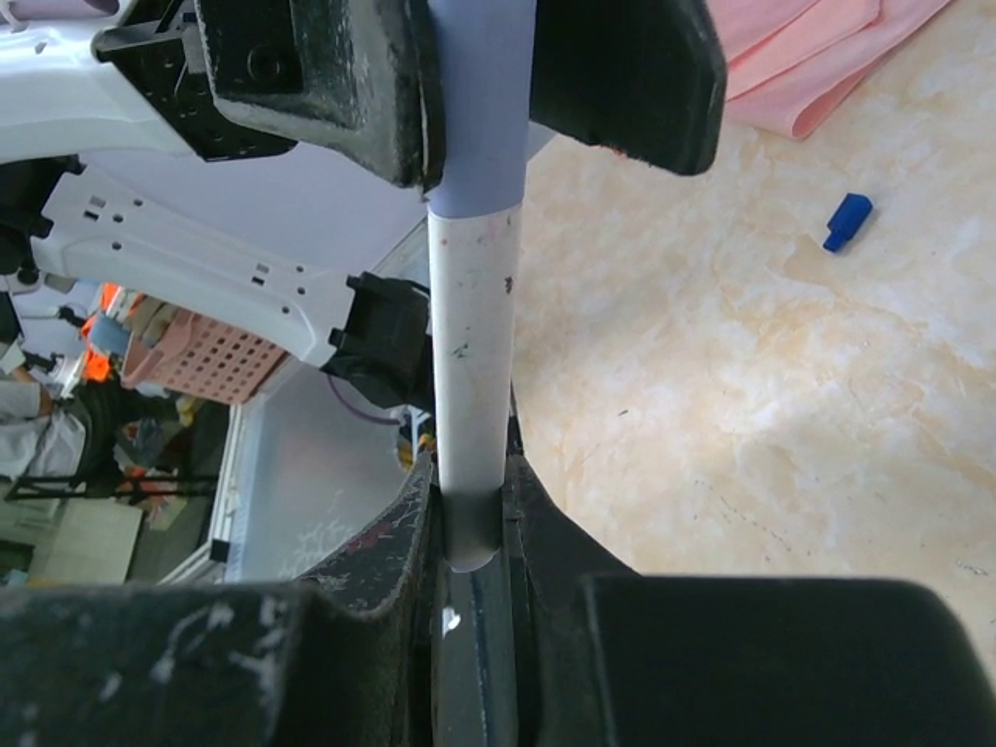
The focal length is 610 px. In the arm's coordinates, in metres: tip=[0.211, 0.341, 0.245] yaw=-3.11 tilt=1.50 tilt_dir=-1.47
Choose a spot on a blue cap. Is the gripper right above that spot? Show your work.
Blue cap: at (852, 213)
Where the gripper would land: (820, 622)
Gap right in the image ≈ 0.087 m
Gap up in the image ≈ 0.207 m
Image right, in the arm's axes = (cos(yaw), sin(yaw)) = (cos(-3.11), sin(-3.11)) = (-1.000, -0.032)
Image up, in the arm's axes = (-sin(yaw), cos(yaw)) = (0.032, -1.000)
Move = gap right × image right + gap up × image up = 0.087 × (-1.000, -0.032) + 0.207 × (0.032, -1.000) = (-0.080, -0.210) m
New position = tip + move = (0.211, 0.341) + (-0.080, -0.210) = (0.131, 0.131) m
Distance to move = √((-0.080)² + (-0.210)²) = 0.225 m
Lined up (within 0.02 m)? 0.225 ≥ 0.02, so no
